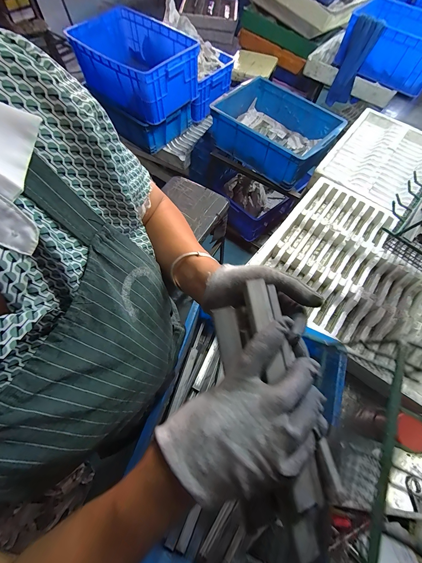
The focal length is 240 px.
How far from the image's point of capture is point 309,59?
54.12 inches

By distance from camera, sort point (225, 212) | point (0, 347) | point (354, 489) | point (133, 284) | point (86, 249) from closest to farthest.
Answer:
point (0, 347), point (86, 249), point (133, 284), point (354, 489), point (225, 212)

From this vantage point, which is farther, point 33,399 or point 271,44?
point 271,44

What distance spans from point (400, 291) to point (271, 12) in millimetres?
1843

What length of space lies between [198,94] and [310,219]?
0.943 metres

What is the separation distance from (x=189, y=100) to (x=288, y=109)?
0.477 metres

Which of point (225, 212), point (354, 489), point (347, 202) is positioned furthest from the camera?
point (225, 212)

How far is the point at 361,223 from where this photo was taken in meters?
0.837

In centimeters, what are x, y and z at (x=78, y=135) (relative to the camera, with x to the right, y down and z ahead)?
(-11.0, -12.2, 19.9)

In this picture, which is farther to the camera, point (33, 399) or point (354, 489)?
point (354, 489)

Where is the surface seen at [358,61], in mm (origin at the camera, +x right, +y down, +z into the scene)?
(789, -1180, 1272)

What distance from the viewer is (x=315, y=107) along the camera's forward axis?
1.029 meters

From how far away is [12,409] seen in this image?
0.557 ft

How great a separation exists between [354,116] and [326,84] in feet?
3.037

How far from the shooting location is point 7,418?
0.547 ft

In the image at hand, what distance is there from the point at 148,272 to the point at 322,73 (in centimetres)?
176.8

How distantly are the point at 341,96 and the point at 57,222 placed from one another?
5.956 ft

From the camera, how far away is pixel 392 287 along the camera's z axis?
707 millimetres

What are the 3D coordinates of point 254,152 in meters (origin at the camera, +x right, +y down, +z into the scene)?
(0.184, -0.544, 1.005)

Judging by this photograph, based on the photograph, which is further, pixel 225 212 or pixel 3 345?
pixel 225 212

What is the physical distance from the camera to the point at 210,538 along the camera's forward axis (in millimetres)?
421

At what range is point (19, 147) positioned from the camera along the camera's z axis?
0.556ft

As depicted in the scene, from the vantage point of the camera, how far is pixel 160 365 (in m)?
0.338
